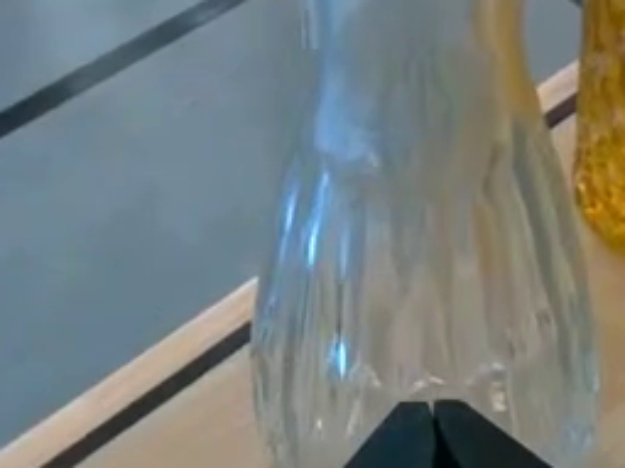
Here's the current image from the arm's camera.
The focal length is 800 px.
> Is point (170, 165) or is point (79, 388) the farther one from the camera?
It would be point (170, 165).
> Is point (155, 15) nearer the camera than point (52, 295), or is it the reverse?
Closer: point (52, 295)
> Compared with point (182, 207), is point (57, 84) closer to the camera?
Nope.
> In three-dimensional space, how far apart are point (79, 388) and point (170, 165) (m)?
Around 0.48 m, point to point.
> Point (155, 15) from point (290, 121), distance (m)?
Estimated: 0.50 m.
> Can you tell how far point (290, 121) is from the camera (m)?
That's 1.58 m.
